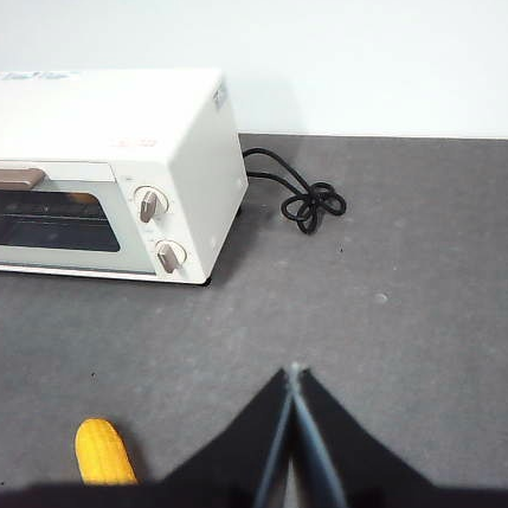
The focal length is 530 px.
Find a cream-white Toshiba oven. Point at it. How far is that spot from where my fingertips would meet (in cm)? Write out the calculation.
Where the fingertips would meet: at (296, 380), depth ≈ 13.4 cm
Cream-white Toshiba oven: at (88, 173), depth ≈ 56.5 cm
Ahead = object depth - fingertip depth = 56.5 - 13.4 = 43.1 cm
Right of the fingertips ≈ -22.0 cm
Down from the fingertips ≈ -13.6 cm
Total distance = √(ahead² + right² + down²) = √(43.1² + (-22.0)² + (-13.6)²) = 50.3 cm
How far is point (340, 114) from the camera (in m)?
0.91
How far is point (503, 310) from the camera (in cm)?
61.9
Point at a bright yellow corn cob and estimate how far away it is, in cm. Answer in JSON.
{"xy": [104, 450], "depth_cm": 50.3}
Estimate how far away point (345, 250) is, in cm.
72.0
